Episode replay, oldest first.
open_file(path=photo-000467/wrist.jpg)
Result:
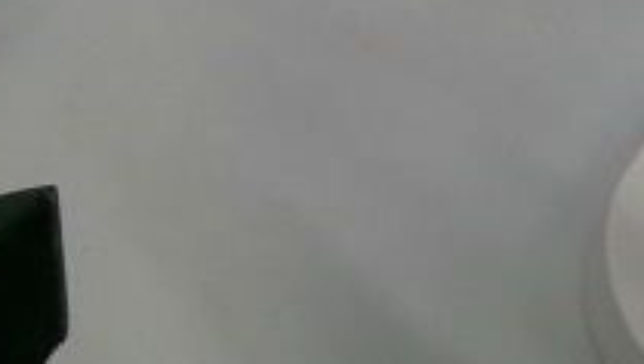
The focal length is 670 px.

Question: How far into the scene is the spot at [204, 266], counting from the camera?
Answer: 22.1 centimeters

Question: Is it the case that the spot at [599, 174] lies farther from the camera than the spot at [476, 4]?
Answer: nope

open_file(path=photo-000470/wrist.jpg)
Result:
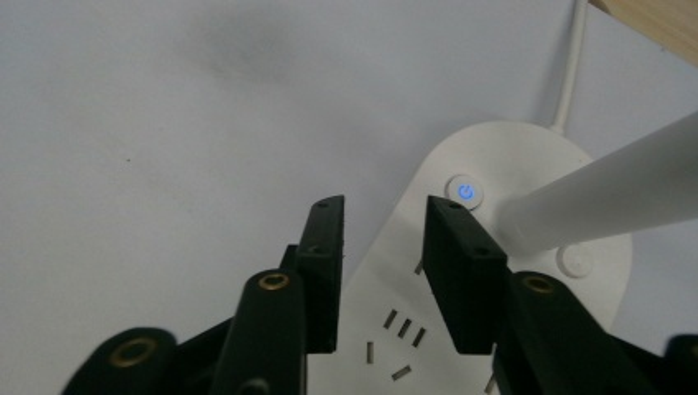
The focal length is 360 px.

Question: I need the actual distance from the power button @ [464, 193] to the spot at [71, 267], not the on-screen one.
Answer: 18.2 centimeters

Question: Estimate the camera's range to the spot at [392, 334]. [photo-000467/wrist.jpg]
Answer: 20.1 centimeters

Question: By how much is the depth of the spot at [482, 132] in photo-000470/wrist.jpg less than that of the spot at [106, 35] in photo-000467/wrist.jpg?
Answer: 11.2 centimeters

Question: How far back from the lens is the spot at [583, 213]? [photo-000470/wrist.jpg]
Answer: 10.8 centimeters

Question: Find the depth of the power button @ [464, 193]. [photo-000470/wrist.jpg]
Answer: 15.4 centimeters

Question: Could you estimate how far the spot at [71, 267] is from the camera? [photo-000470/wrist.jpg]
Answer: 16.5 centimeters

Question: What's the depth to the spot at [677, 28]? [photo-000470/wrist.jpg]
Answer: 23.6 centimeters

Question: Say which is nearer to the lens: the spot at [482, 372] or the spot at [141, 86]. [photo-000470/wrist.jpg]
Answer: the spot at [482, 372]

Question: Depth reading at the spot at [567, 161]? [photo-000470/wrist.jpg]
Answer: 16.7 centimeters

